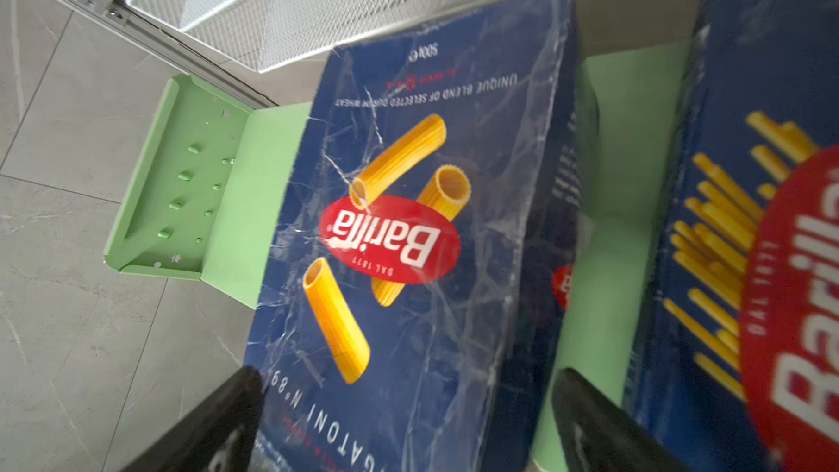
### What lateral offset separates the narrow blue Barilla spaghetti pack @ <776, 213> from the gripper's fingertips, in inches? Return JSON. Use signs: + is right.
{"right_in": 4.1}

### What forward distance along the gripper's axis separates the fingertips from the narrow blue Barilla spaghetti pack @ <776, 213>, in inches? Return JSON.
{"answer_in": 0.7}

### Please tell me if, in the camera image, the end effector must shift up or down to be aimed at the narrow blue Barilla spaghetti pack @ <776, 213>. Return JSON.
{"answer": "up"}

